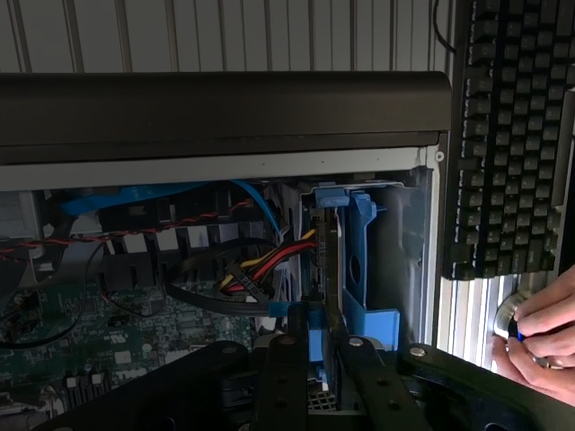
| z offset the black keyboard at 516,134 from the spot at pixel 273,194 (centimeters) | 6 |
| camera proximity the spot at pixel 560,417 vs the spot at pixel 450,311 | spot at pixel 560,417 |
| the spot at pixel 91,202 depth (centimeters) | 17 |
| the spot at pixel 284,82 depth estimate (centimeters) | 16 |
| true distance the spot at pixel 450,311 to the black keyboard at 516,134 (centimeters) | 20 |
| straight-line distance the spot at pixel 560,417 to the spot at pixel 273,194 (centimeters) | 22 |
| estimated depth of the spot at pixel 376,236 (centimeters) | 25 |
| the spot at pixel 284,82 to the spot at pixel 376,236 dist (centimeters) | 13 |
